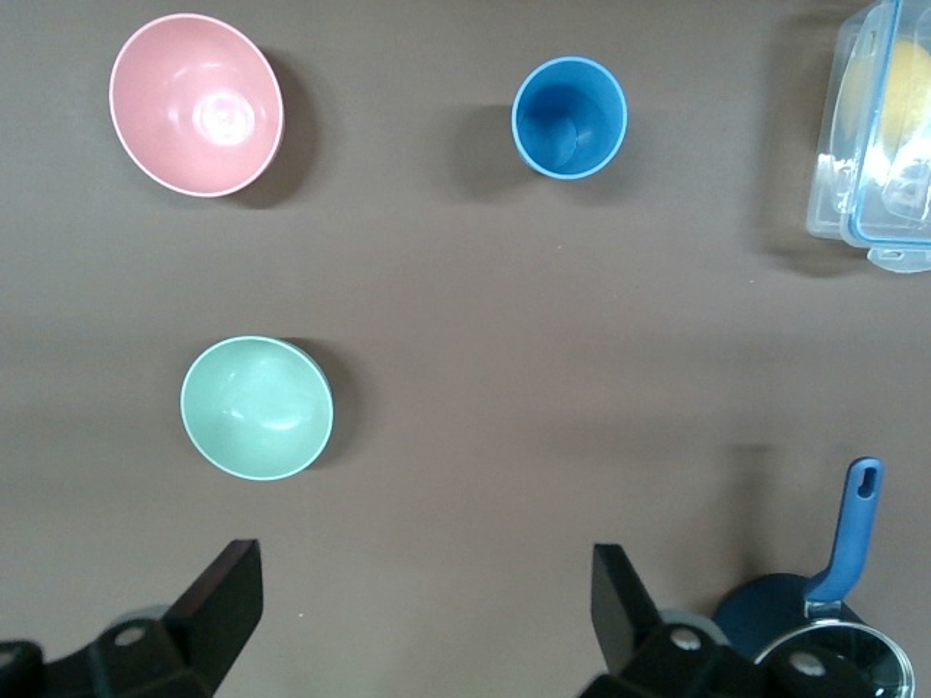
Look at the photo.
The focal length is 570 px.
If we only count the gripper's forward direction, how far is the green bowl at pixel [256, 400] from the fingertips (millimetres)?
Close to 383 millimetres.
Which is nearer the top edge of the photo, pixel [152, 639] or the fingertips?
The fingertips are nearer the top of the photo than pixel [152, 639].
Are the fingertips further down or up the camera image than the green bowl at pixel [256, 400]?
In the camera image, the fingertips appear further down.
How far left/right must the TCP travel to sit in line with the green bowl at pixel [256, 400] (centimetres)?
Best guess: 19.2 centimetres to the left.
